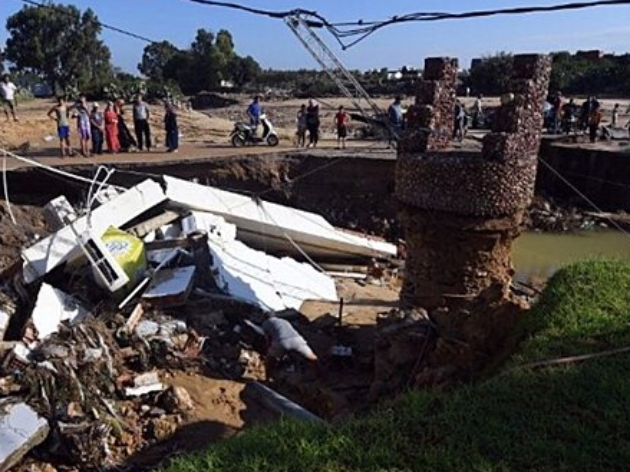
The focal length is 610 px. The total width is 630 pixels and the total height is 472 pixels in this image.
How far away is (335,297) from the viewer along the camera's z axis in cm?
966

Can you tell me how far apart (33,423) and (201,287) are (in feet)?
11.6

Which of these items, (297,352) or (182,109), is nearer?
(297,352)

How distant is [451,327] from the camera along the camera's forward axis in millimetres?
5436

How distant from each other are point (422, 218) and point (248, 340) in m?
2.52

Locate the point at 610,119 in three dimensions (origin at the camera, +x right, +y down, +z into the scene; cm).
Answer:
(1230, -486, 2636)

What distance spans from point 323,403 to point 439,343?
4.16 feet

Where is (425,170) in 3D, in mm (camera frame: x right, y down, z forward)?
(1208, -726, 6783)

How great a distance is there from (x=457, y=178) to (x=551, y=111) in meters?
14.8

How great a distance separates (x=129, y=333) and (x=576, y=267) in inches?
184

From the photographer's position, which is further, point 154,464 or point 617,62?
point 617,62

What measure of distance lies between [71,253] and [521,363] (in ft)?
19.3

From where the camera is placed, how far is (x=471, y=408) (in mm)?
3561

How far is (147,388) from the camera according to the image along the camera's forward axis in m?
5.86

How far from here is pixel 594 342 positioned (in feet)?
14.5

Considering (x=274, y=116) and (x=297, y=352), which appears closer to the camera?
(x=297, y=352)

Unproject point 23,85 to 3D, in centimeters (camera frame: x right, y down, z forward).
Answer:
(-1904, -987, 3834)

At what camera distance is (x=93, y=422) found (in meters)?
5.08

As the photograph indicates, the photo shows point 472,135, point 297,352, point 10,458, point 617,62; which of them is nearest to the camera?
point 10,458

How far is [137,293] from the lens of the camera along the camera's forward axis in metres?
7.53

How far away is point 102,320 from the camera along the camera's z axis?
268 inches

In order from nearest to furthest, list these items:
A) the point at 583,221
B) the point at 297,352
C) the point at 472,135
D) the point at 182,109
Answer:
1. the point at 297,352
2. the point at 583,221
3. the point at 472,135
4. the point at 182,109

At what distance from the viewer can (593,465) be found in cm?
313
